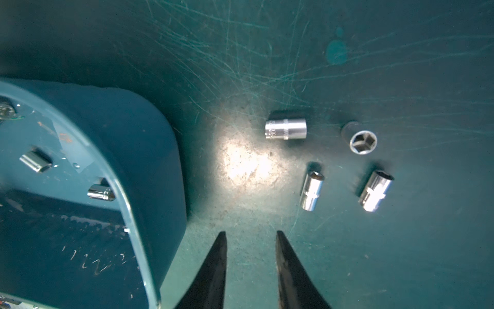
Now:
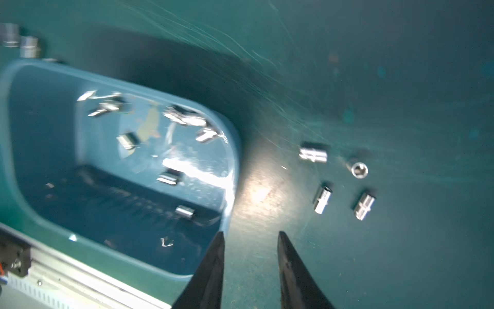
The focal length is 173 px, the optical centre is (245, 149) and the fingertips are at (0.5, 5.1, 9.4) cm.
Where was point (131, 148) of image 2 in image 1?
[43, 169]
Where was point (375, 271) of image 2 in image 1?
[396, 268]
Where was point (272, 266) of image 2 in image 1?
[262, 272]
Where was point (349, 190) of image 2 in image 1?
[350, 170]
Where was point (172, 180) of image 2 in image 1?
[105, 193]
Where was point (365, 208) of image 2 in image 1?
[376, 195]
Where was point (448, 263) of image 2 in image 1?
out of view
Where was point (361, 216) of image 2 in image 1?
[371, 206]
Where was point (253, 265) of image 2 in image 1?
[240, 273]
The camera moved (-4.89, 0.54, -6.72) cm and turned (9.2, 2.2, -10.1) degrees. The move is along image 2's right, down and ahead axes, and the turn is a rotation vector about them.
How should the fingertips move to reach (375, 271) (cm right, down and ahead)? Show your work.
Match in image 1: (396, 268)
Lens distortion: small
Without the rotation = (396, 268) rotated by (-9.2, -2.2, 10.1) degrees = (378, 338)
Parallax in y = 338 - 271 = 67 px
Pixels from centre = 338 - 149 = 189 px
Depth = (focal length * move down - pixels from centre * move ahead) / parallax = (173 * 0.54 - 189 * (-6.72)) / 67 = (93.42 - (-1270.08)) / 67 = 1363.5 / 67 = 20.4 cm
Right of the camera ~ 15.3 cm
Down from the camera ~ 13.5 cm
From the fingertips = (right, down, depth) - fingertips = (15.3, 13.5, 20.4) - (0.5, 5.1, 9.4) = (14.8, 8.4, 11.0) cm
Between the fingers? no
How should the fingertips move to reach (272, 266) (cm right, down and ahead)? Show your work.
Match in image 1: (262, 272)
Lens distortion: small
Without the rotation = (262, 272) rotated by (-9.2, -2.2, 10.1) degrees = (230, 320)
Parallax in y = 320 - 266 = 54 px
Pixels from centre = 320 - 149 = 171 px
Depth = (focal length * move down - pixels from centre * move ahead) / parallax = (173 * 0.54 - 171 * (-6.72)) / 54 = (93.42 - (-1149.12)) / 54 = 1242.54 / 54 = 23.0 cm
Right of the camera ~ 3.5 cm
Down from the camera ~ 14.5 cm
From the fingertips = (right, down, depth) - fingertips = (3.5, 14.5, 23.0) - (0.5, 5.1, 9.4) = (3.0, 9.4, 13.6) cm
Between the fingers? no
